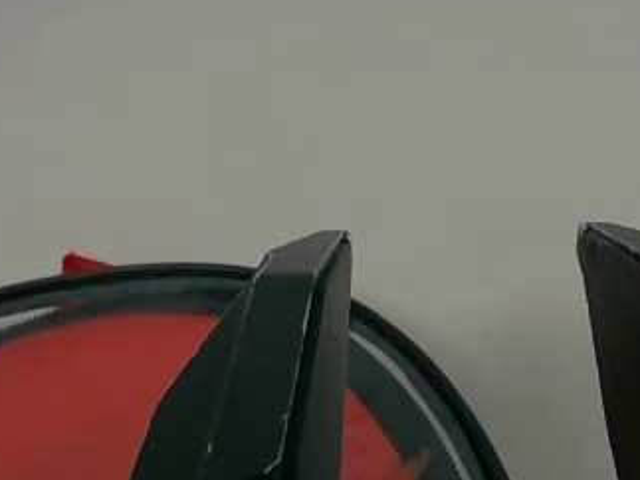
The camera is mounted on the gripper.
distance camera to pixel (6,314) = 0.189 meters.
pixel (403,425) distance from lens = 0.147 meters.
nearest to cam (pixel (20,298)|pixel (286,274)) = Pixel (286,274).
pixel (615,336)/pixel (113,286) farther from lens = Pixel (113,286).
